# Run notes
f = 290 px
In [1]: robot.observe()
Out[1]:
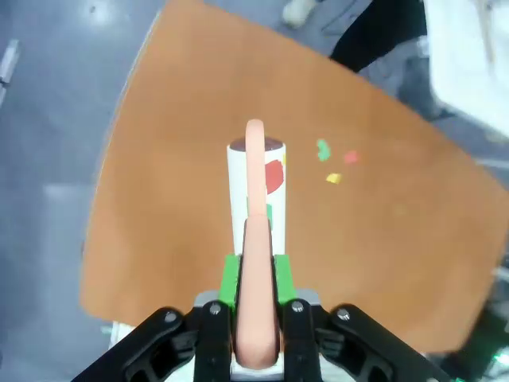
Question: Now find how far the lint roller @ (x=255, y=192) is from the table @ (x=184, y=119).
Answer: 33.0 cm

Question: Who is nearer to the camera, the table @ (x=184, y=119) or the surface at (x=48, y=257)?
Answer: the table @ (x=184, y=119)

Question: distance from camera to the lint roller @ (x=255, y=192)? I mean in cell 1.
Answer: 15.9 cm

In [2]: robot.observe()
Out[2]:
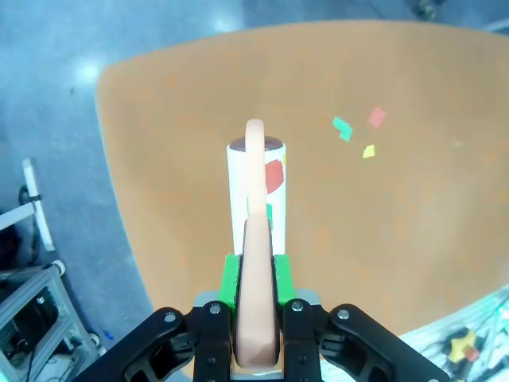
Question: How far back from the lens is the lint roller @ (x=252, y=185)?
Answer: 15.6 cm

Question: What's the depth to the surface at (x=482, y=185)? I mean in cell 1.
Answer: 63.9 cm

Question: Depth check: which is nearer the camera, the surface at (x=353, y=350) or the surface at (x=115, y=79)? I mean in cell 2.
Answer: the surface at (x=353, y=350)

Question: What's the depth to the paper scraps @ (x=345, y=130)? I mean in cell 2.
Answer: 40.7 cm

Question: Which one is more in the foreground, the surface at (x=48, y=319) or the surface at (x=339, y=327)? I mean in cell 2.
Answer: the surface at (x=339, y=327)

